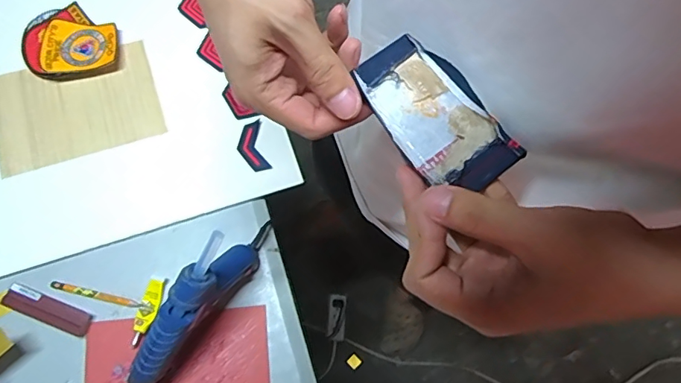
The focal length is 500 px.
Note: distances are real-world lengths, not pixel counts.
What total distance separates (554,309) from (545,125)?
9.7cm

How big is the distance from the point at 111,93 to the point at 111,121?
39 mm

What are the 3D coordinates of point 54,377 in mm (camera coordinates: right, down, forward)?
(-308, 201, 543)

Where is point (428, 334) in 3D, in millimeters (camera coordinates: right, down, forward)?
(217, 356, 1249)

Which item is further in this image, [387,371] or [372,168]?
[387,371]

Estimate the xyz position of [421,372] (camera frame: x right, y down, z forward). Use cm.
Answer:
(19.9, 44.7, 124.0)

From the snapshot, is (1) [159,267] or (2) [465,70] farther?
(1) [159,267]

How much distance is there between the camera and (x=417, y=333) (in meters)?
1.24

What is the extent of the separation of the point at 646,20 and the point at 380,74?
0.445 ft

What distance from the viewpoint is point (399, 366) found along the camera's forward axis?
1.24 metres

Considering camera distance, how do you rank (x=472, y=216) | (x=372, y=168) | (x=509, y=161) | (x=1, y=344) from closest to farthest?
(x=472, y=216) < (x=509, y=161) < (x=372, y=168) < (x=1, y=344)

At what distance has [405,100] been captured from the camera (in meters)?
0.29

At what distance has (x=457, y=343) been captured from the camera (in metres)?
1.25

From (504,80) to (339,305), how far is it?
1.03 meters

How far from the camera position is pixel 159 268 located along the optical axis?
0.58 metres

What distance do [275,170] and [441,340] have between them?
819 mm

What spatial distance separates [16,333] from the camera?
21.72 inches

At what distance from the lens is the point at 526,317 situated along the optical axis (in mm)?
245

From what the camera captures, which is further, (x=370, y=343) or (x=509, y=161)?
(x=370, y=343)

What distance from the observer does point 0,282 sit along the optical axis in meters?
0.56

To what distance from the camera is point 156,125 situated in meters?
0.63

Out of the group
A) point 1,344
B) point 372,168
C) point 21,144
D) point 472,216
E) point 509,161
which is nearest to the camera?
point 472,216

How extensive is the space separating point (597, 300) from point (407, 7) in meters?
0.20
